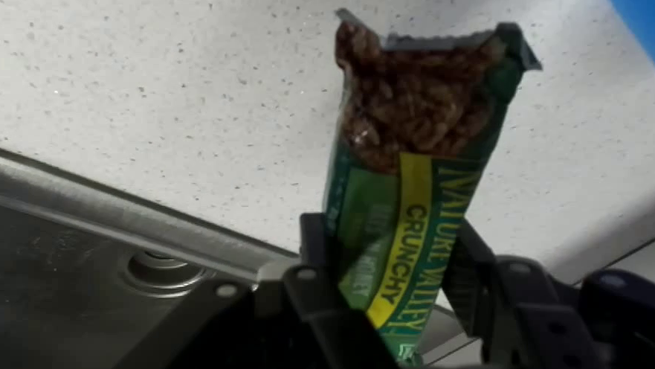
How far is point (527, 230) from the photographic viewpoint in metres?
0.47

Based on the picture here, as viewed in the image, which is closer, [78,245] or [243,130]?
[243,130]

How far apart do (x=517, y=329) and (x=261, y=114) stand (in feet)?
0.74

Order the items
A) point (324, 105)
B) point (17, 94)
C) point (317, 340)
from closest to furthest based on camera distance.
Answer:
point (317, 340), point (17, 94), point (324, 105)

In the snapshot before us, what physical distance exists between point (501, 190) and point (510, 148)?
0.05 metres

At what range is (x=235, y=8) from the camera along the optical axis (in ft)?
0.84

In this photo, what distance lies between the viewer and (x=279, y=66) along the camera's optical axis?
0.29 m

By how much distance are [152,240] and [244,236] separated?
6.5 cm

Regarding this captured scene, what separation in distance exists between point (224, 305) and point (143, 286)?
555 mm

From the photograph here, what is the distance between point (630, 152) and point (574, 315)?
35.7 centimetres

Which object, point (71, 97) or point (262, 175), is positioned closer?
point (71, 97)

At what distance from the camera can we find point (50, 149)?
0.29 metres

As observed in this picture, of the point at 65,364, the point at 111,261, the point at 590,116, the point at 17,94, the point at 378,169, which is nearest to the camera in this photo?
the point at 378,169

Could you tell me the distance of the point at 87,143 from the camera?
0.963 feet

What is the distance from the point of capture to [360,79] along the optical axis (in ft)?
0.42

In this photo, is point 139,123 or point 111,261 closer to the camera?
point 139,123

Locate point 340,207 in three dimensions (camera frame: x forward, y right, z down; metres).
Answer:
(0.143, 0.003, 0.006)

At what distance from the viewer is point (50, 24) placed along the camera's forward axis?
23.9 centimetres

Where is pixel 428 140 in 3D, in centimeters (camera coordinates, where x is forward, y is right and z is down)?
(13.0, 2.3, -1.0)

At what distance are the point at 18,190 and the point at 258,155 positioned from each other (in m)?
0.14

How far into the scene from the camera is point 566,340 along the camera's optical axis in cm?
9.5

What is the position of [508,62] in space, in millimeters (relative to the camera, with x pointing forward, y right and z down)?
(123, 39, -27)

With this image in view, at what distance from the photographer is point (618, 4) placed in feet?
0.91
